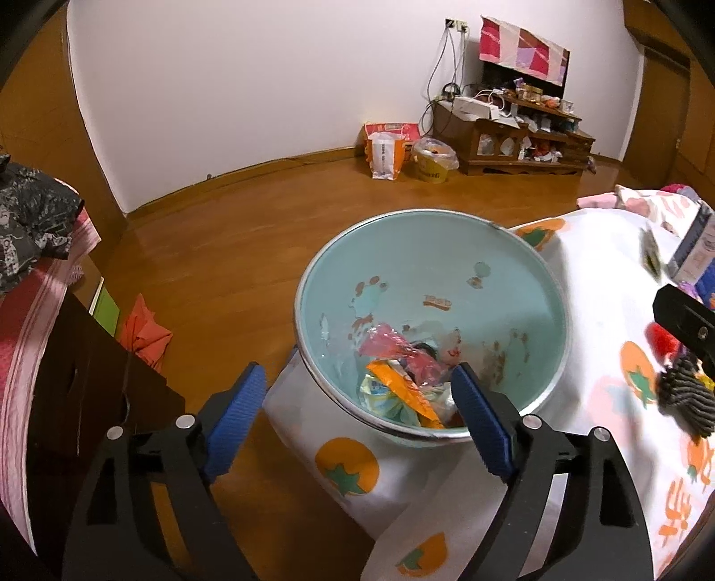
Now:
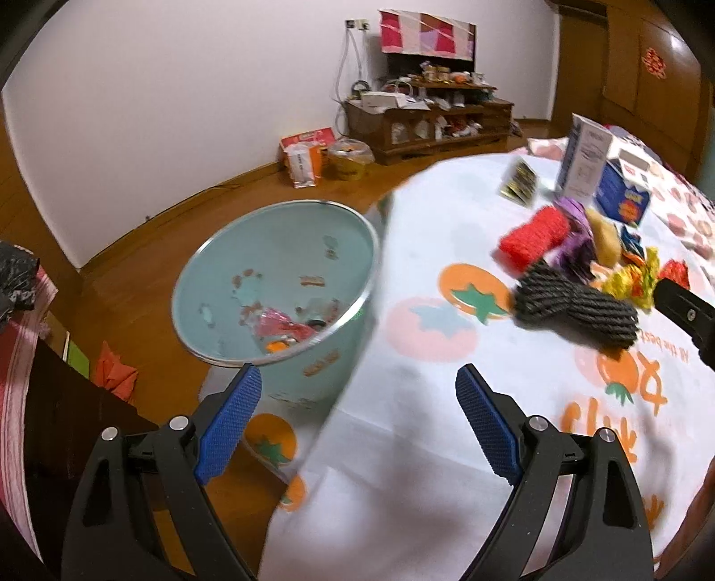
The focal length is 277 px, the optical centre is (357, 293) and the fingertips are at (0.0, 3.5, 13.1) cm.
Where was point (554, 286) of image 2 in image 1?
[689, 381]
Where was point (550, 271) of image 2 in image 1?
[689, 367]
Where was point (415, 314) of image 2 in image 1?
[609, 395]
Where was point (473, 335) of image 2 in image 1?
[641, 420]
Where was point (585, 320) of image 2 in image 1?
[694, 412]
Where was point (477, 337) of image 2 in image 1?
[643, 422]
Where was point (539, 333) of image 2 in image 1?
[667, 418]
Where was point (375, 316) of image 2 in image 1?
[577, 393]
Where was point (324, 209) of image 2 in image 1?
[491, 233]
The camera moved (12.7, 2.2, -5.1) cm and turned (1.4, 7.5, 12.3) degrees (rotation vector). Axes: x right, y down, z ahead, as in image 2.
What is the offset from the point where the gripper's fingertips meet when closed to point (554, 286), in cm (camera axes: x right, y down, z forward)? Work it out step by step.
In image 1: (689, 381)
Lens distortion: too large to triangulate
Estimated depth ≈ 17.0 cm
Right of the camera ≈ 14.9 cm
Down from the camera ≈ -0.5 cm
Offset = (right, down, depth) - fingertips = (14.9, -0.5, 17.0) - (0.0, 3.5, 13.1) = (14.9, -4.0, 3.9) cm
Between the fingers? no
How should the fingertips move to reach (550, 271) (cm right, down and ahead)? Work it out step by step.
In image 1: (689, 367)
Lens distortion: too large to triangulate
Estimated depth ≈ 17.5 cm
Right of the camera ≈ 14.9 cm
Down from the camera ≈ -1.7 cm
Offset = (right, down, depth) - fingertips = (14.9, -1.7, 17.5) - (0.0, 3.5, 13.1) = (14.9, -5.2, 4.4) cm
Between the fingers? no
